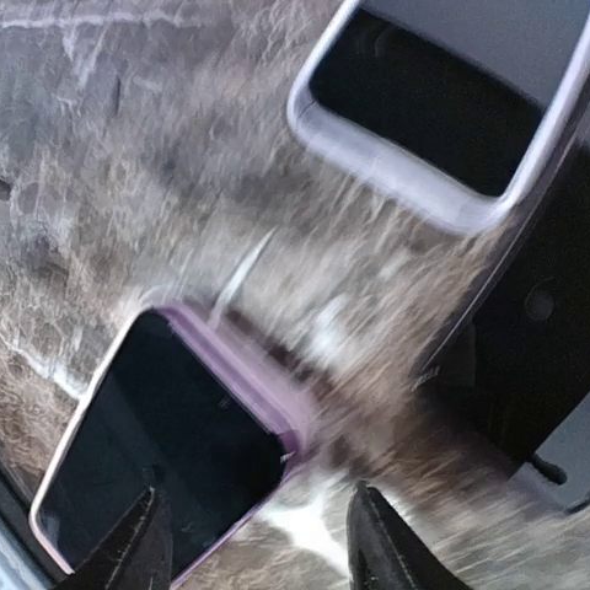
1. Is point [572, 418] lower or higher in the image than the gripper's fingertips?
higher
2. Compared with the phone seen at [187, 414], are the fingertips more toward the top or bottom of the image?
bottom
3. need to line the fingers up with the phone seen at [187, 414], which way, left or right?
left
